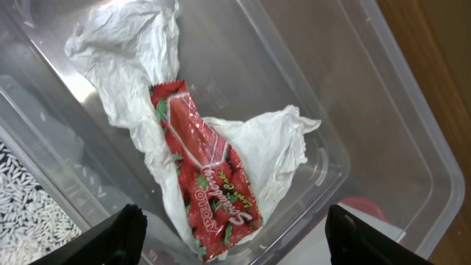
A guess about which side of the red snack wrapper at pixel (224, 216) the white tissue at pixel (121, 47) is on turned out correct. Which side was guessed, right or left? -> left
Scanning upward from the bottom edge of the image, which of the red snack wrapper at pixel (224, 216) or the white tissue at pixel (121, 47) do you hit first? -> the red snack wrapper
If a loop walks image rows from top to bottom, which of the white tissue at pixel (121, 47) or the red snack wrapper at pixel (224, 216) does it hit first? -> the white tissue
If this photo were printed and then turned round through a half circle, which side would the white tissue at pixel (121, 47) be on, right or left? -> right
